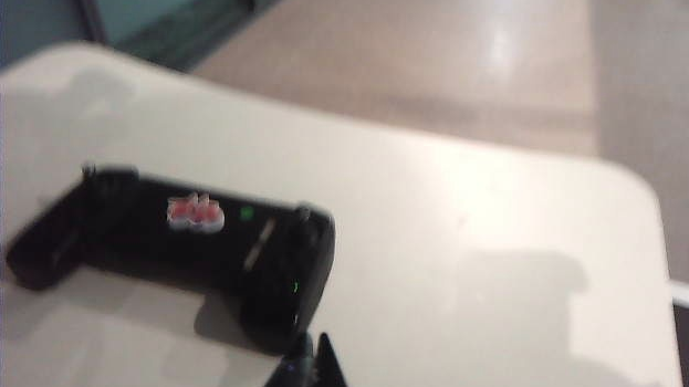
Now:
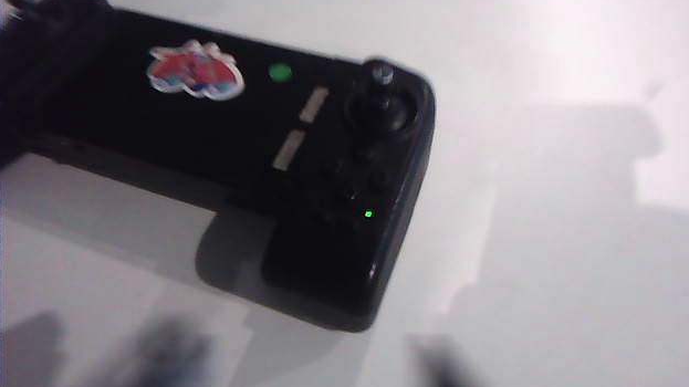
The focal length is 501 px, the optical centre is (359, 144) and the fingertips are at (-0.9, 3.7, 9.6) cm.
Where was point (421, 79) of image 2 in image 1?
[327, 216]
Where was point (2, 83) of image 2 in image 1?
[81, 222]
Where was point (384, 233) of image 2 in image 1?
[303, 296]
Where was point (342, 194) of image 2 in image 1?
[282, 276]
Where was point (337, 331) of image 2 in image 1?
[277, 356]
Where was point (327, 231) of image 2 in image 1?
[274, 296]
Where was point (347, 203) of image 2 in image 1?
[284, 281]
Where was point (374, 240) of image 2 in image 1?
[298, 299]
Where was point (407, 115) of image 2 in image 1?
[318, 233]
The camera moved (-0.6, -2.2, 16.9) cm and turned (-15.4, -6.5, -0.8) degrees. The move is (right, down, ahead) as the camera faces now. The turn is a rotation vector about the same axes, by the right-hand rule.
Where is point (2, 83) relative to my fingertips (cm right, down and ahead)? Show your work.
In image 1: (81, 222)
Lens distortion: small
Without the rotation = (81, 222) rotated by (15.4, 6.5, 0.8) degrees = (152, 83)
Parallax in x = 152 - 2 = 150 px
Pixels from centre = 152 - 359 = -207 px
Depth = (focal length × move right - pixels from centre × move ahead) / parallax = (501 × (-0.6) - (-207) × 16.9) / 150 = (-300.6 - (-3498.3)) / 150 = 3197.7 / 150 = 21.3 cm
Right of the camera = (x - centre x) × depth / focal length = (2 - 359) × 21.3 / 501 = -15.2 cm
Down from the camera = (y - centre y) × depth / focal length = (83 - 144) × 21.3 / 501 = -2.6 cm
Offset = (right, down, depth) - fingertips = (-15.2, -2.6, 21.3) - (-0.9, 3.7, 9.6) = (-14.3, -6.3, 11.7) cm
Between the fingers? no
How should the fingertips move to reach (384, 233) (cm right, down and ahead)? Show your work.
In image 1: (303, 296)
Lens distortion: small
Without the rotation = (303, 296) rotated by (15.4, 6.5, 0.8) degrees = (360, 156)
Parallax in y = 156 - 233 = -77 px
Pixels from centre = 156 - 144 = 12 px
Depth = (focal length × move down - pixels from centre × move ahead) / parallax = (501 × (-2.2) - 12 × 16.9) / (-77) = (-1102.2 - 202.8) / (-77) = -1305 / (-77) = 16.9 cm
Right of the camera = (x - centre x) × depth / focal length = (384 - 359) × 16.9 / 501 = 0.8 cm
Down from the camera = (y - centre y) × depth / focal length = (233 - 144) × 16.9 / 501 = 3.0 cm
Offset = (right, down, depth) - fingertips = (0.8, 3.0, 16.9) - (-0.9, 3.7, 9.6) = (1.7, -0.7, 7.3) cm
Between the fingers? no
